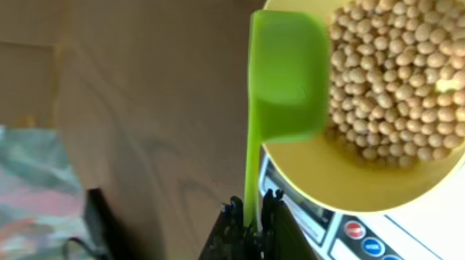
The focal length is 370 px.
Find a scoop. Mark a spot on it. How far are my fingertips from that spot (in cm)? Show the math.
Where the fingertips would meet: at (243, 236), depth ~ 9.5 cm
Scoop: at (289, 39), depth ~ 10.9 cm
Ahead = object depth - fingertip depth = 10.9 - 9.5 = 1.4 cm
Right of the fingertips ~ 1.3 cm
Down from the fingertips ~ -5.3 cm
Straight-line distance = sqrt(ahead**2 + right**2 + down**2) = sqrt(1.4**2 + 1.3**2 + (-5.3)**2) = 5.6 cm
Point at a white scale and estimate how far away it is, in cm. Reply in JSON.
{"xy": [411, 256], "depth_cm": 19.5}
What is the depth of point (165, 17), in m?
0.451
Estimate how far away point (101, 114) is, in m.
0.626
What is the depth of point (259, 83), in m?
0.106
